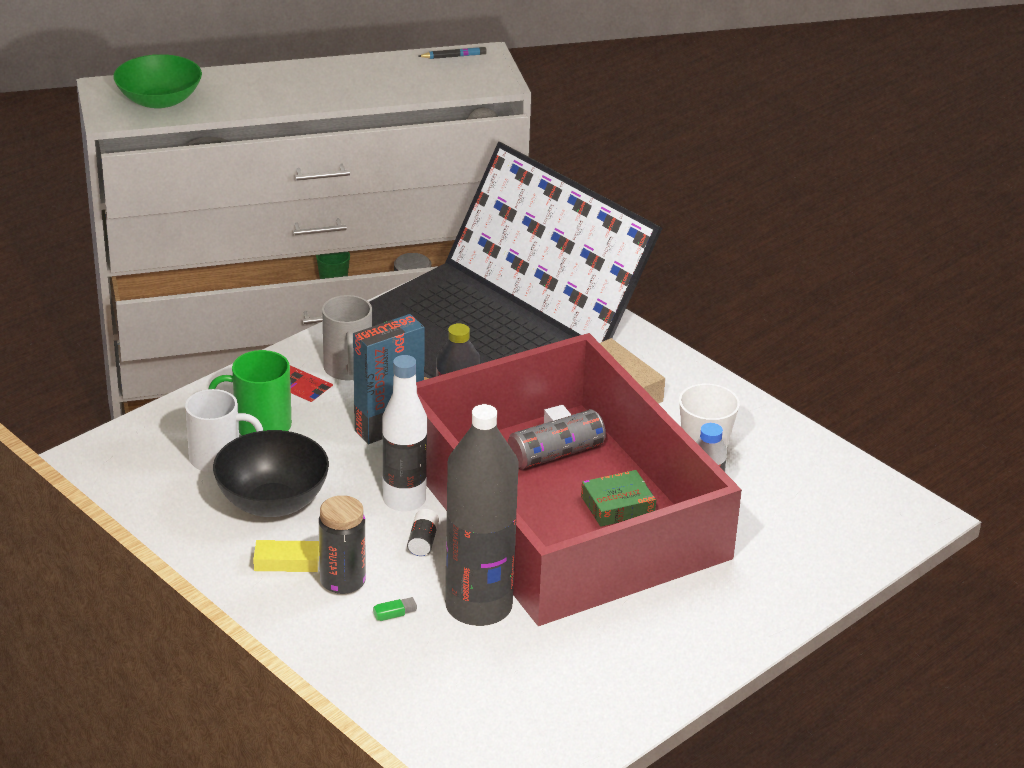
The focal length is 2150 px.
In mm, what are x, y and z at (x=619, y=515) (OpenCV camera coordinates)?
(146, 179, 2926)

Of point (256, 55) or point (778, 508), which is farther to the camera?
point (256, 55)

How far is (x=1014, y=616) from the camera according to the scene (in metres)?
4.094

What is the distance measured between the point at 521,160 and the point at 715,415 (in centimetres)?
56.3

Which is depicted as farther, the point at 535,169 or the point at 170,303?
the point at 170,303

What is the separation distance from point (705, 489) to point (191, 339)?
1558 mm

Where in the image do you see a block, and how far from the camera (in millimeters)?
[286, 556], 2829 millimeters

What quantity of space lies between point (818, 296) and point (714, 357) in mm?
364

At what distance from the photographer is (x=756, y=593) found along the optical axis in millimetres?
2830

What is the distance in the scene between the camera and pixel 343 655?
271.0cm

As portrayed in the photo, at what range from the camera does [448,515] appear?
8.833 feet

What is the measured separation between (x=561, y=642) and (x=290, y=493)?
465 millimetres

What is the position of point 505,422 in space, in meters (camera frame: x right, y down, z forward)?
(-0.009, 0.055, 3.092)

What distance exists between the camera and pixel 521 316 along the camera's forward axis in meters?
3.315

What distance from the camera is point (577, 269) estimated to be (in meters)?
3.280

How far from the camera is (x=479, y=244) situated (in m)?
3.395

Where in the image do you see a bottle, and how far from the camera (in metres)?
(481, 523), 2.661 metres

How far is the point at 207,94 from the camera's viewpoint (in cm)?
407.5

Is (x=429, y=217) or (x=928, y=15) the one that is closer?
(x=429, y=217)
